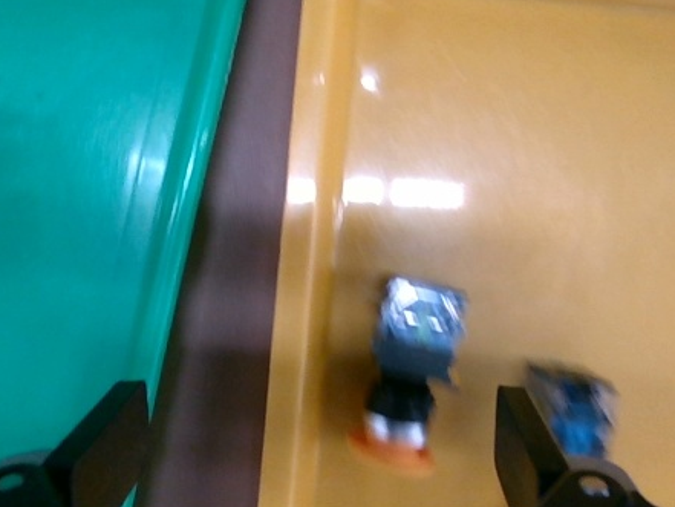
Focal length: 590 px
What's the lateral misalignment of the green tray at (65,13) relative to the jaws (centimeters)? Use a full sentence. Relative to the jaws, the side-to-side position of the green tray at (65,13) is 12.9 cm left.
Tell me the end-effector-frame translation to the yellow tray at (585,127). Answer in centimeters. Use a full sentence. The TCP reaches the yellow tray at (585,127) after a tool-frame translation of 12.0 cm right, 7.3 cm up and 13.7 cm forward.
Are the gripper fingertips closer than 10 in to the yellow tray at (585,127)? yes
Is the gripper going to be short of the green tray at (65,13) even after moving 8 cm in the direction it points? yes
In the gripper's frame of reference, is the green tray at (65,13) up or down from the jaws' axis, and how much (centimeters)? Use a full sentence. For the arm to point straight at the green tray at (65,13), its up/down shift in gripper coordinates is 12.6 cm up.
